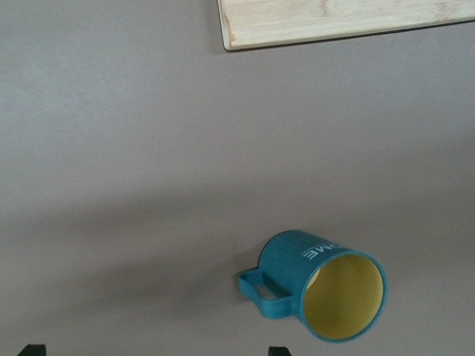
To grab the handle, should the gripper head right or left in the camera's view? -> right
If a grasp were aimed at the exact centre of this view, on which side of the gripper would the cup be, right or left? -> right
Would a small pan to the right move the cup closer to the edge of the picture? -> no
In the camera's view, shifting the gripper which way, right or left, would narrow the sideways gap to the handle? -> right
